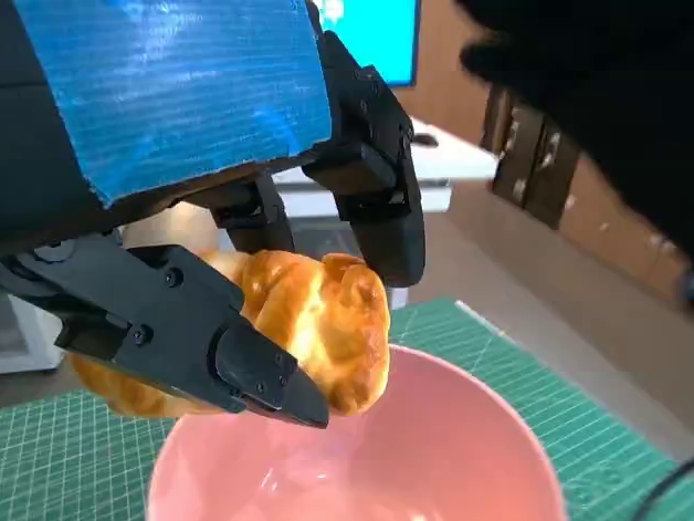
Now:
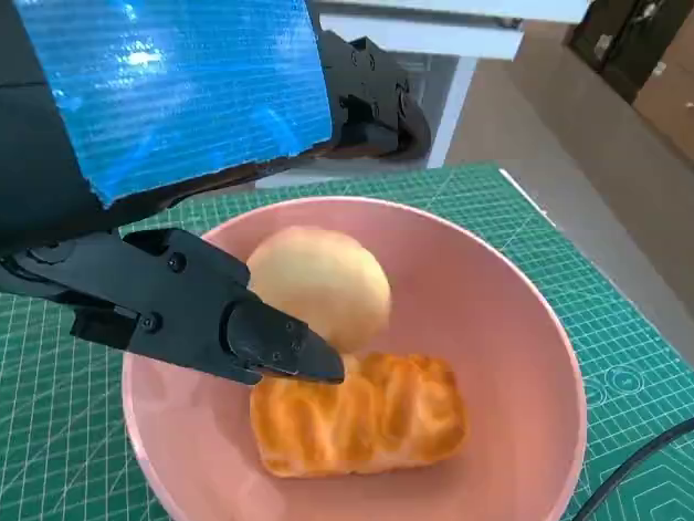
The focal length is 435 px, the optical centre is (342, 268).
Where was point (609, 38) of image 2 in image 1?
[523, 181]
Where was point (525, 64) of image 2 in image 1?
[459, 211]
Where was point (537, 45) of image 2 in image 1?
[466, 195]
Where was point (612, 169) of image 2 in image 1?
[558, 287]
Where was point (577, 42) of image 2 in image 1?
[497, 189]
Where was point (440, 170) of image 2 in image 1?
[405, 309]
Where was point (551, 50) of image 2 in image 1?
[478, 197]
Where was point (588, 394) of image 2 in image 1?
[582, 494]
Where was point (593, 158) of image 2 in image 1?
[539, 280]
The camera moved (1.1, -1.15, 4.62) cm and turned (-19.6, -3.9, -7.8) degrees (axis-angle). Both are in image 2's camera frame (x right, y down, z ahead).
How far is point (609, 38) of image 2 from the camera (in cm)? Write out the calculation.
Match in image 1: (523, 181)
Lens distortion: small
Corrected for the turn = (523, 181) rotated by (19.6, 3.9, 7.8) degrees = (609, 36)
Shift in y = 36 − 38 = -2 px, too small to triangulate
Depth by eye ≈ 257.3 cm
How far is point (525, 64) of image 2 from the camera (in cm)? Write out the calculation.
Match in image 1: (459, 211)
Lens distortion: small
Corrected for the turn = (459, 211) rotated by (19.6, 3.9, 7.8) degrees = (525, 65)
Shift in y = 65 − 64 = 1 px, too small to triangulate
Depth by eye ≈ 275.4 cm
